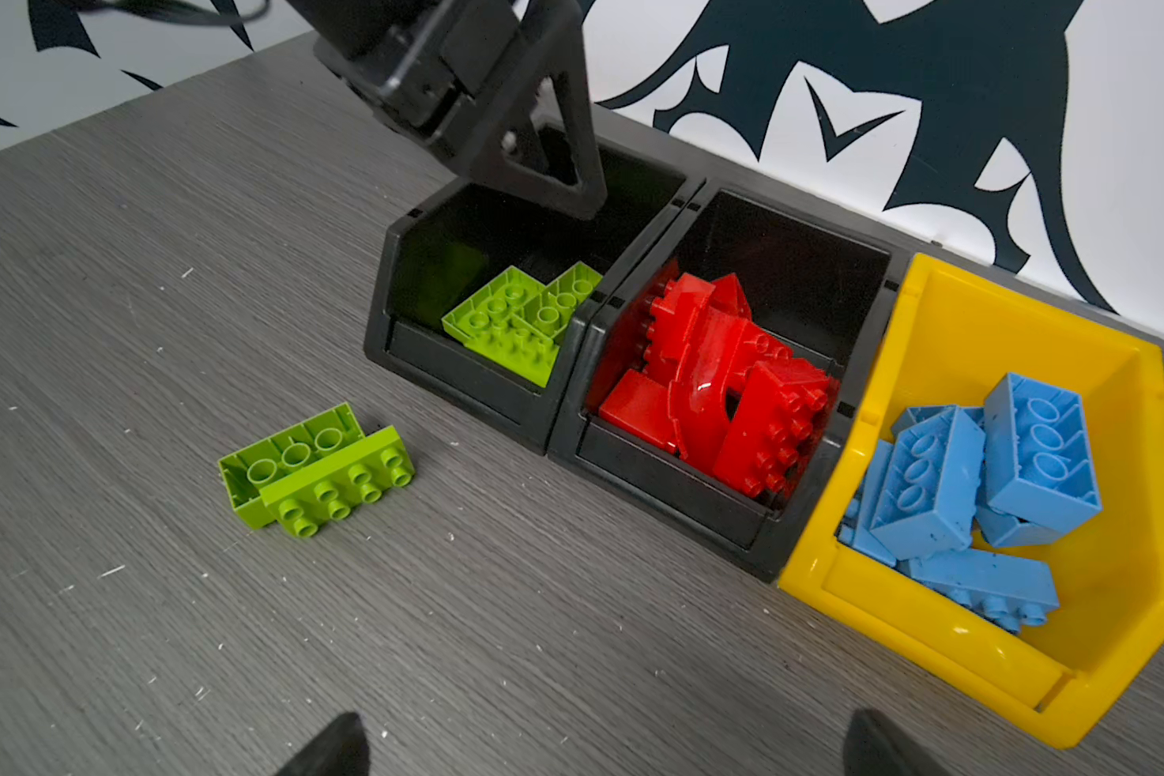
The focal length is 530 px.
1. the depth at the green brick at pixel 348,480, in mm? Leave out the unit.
258
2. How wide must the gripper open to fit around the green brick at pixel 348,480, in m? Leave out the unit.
0.030
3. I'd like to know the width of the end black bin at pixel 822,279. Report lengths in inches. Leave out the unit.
4.6
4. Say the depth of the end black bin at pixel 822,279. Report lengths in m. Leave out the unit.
0.309
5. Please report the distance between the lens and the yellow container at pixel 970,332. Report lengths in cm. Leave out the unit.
28.2
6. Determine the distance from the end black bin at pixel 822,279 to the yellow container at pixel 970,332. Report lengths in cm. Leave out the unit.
8.1
